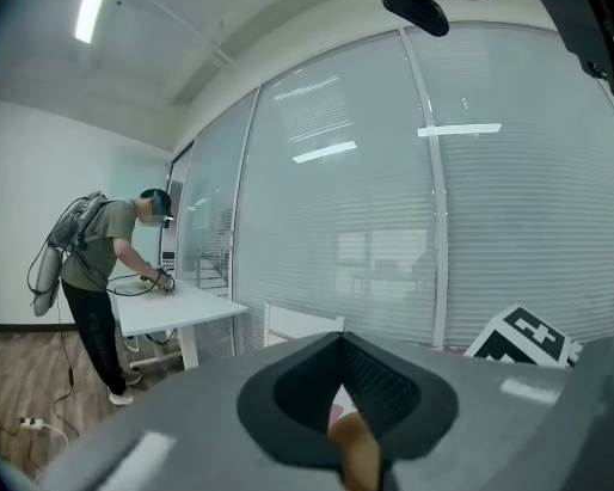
<question>From where this photo was taken, how far away is the surface at column 204, row 215? (Unit: inches) Return JSON.</question>
<answer>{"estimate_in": 51}</answer>
<question>I want to know how far the surface at column 453, row 318 is from the camera. (Unit: inches) Return JSON.</question>
<answer>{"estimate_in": 17}</answer>
<question>How far from the camera would you say the surface at column 253, row 327 is? (Unit: inches) Return JSON.</question>
<answer>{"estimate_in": 37}</answer>
<question>Please estimate how far the surface at column 453, row 318 lies from the surface at column 204, row 215. (Unit: inches) Return JSON.</question>
<answer>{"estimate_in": 62}</answer>
